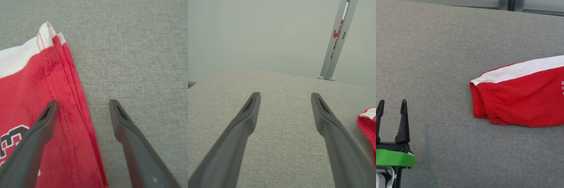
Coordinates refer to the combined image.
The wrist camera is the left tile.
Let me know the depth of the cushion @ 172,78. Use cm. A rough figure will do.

12 cm

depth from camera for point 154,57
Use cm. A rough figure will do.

13 cm

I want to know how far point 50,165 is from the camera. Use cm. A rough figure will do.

9 cm

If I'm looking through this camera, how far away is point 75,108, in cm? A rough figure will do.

11 cm

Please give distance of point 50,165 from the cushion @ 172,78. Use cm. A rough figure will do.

12 cm

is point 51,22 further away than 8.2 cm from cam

yes

